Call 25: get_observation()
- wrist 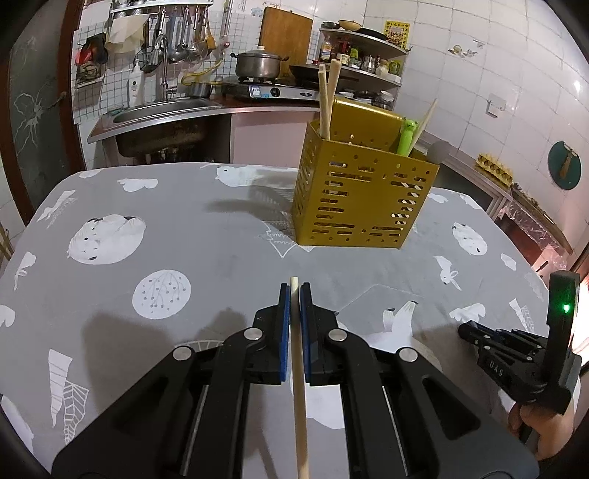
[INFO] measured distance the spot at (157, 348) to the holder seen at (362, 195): 248 millimetres.
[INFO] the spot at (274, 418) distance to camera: 125 millimetres.
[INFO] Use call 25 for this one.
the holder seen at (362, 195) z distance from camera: 236 millimetres.
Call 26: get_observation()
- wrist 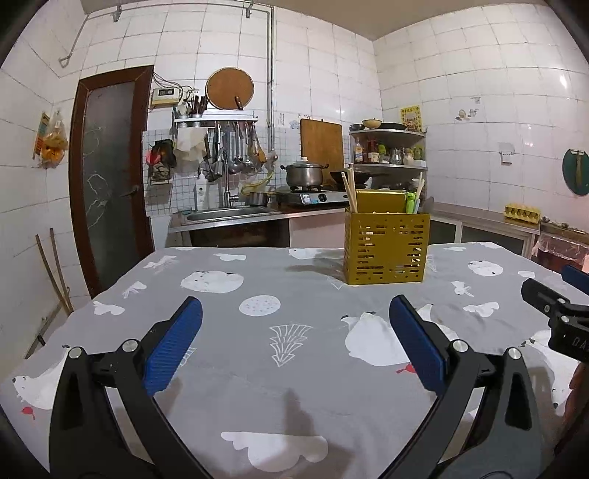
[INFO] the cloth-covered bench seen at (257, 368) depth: 204 millimetres.
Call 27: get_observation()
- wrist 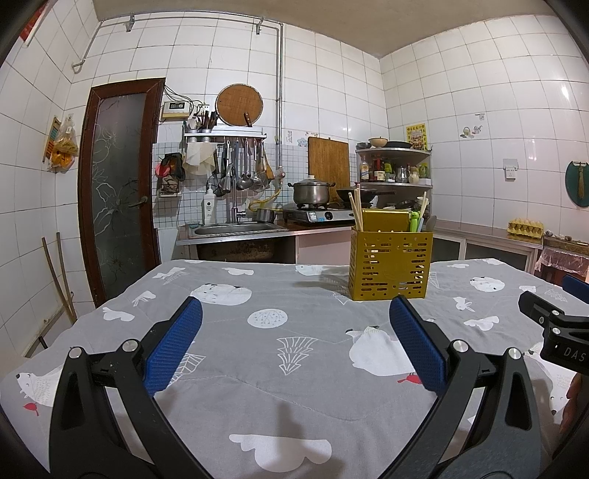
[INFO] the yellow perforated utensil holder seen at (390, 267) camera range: 385 millimetres.
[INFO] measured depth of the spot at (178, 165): 1278 millimetres.
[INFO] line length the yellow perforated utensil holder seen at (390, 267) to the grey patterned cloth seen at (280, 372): 270 millimetres.
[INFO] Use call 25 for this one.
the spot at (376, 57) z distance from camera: 1373 millimetres.
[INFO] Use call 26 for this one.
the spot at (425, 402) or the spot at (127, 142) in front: The spot at (425, 402).
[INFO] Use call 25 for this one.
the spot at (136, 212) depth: 259 millimetres.
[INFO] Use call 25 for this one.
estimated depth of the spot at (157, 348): 146 millimetres.
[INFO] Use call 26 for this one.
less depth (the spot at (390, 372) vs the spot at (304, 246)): The spot at (390, 372).
